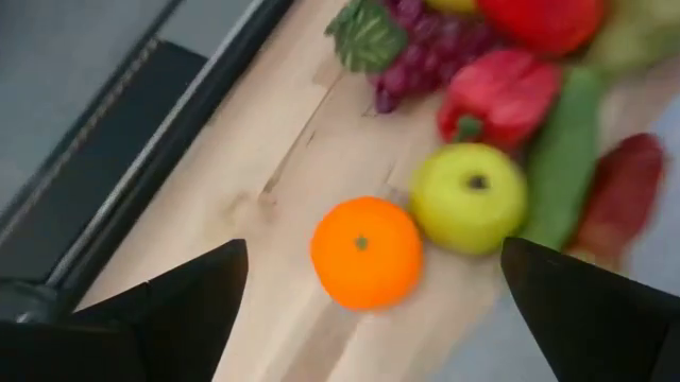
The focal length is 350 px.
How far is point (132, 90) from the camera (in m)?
1.560
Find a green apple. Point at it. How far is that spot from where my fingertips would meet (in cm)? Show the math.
Where the fingertips would meet: at (375, 254), depth ≈ 11.0 cm
Green apple: at (466, 196), depth ≈ 20.7 cm
Ahead = object depth - fingertip depth = 20.7 - 11.0 = 9.7 cm
Right of the fingertips ≈ 6.5 cm
Down from the fingertips ≈ -1.8 cm
Total distance = √(ahead² + right² + down²) = √(9.7² + 6.5² + (-1.8)²) = 11.8 cm
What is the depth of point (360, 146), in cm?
29.6
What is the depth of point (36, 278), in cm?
30.6
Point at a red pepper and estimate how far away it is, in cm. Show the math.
Pixel: (499, 96)
Opposite edges: (452, 80), (542, 120)
Span in pixels = √((542 - 452)² + (120 - 80)²) = 98 px
Real span ≈ 6.5 cm
Depth = focal length × real span / span in pixels = 350 × 6.5 / 98 = 23.2 cm
